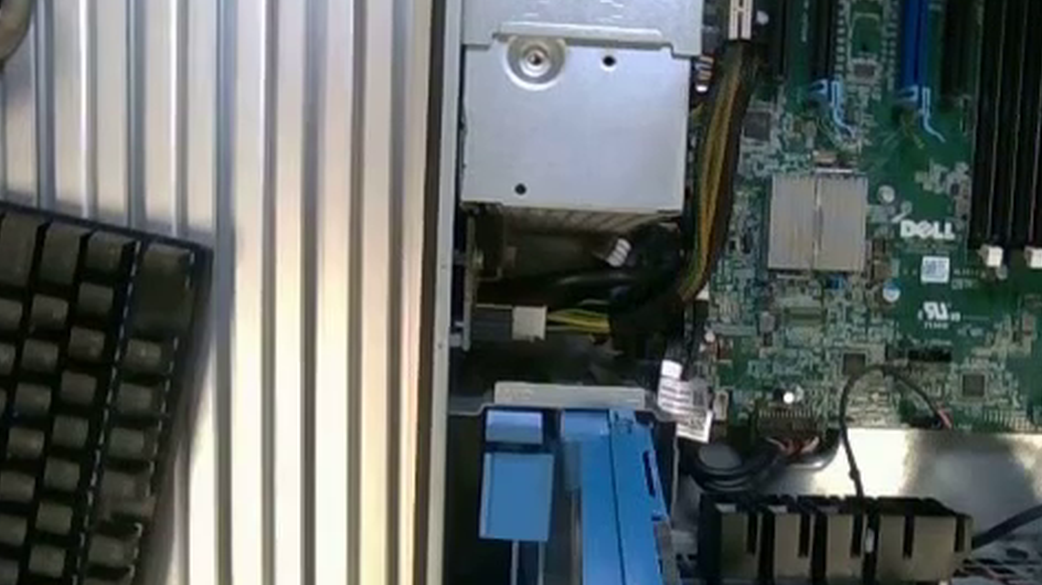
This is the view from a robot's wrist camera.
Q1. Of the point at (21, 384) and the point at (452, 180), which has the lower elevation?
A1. The one that's lower is the point at (21, 384).

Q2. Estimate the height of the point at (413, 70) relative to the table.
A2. Measured up from the table, the point at (413, 70) is at 0.0 cm.

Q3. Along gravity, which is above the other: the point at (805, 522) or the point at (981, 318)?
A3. The one that's higher is the point at (805, 522).

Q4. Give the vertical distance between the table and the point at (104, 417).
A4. Measured up from the table, the point at (104, 417) is at 3.5 cm.

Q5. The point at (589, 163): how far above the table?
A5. Measured up from the table, the point at (589, 163) is at 16.3 cm.

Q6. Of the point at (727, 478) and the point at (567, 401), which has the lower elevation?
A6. Of the point at (727, 478) and the point at (567, 401), the point at (727, 478) is lower.

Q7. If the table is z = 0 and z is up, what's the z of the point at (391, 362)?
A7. The point at (391, 362) is 0.0 cm above the table.

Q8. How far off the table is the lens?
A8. The lens's height over the table is 40.3 cm.

